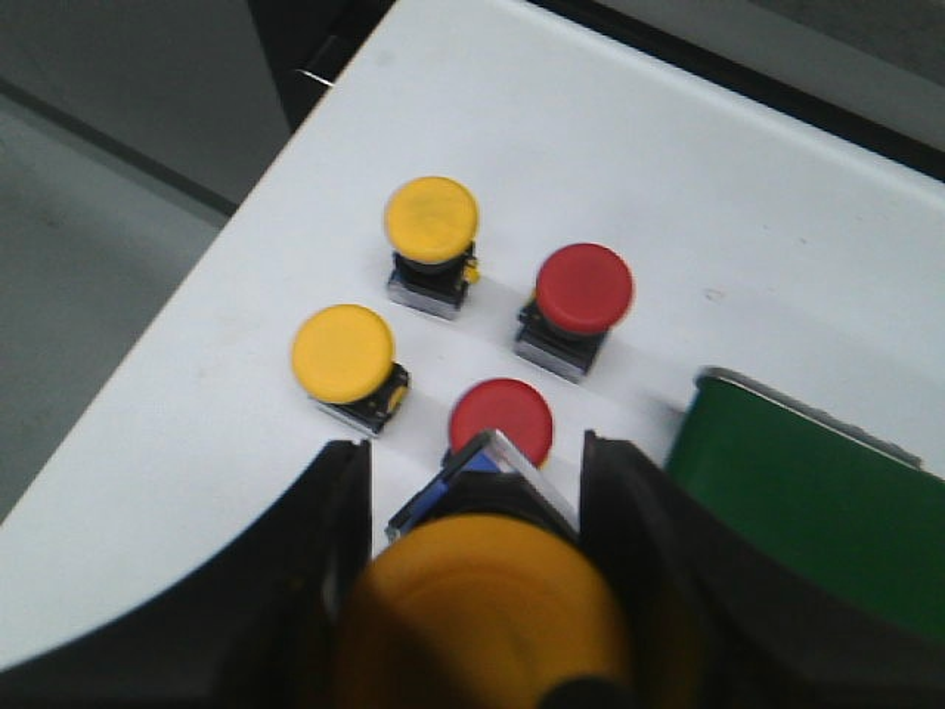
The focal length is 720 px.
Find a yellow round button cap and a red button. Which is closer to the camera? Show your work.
Yellow round button cap: at (480, 612), depth ≈ 8.8 cm
Red button: at (585, 281), depth ≈ 27.8 cm
Compare the depths: 8.8 < 27.8
Closer: yellow round button cap
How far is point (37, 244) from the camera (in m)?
1.179
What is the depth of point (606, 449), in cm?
11.9
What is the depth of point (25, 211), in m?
1.199
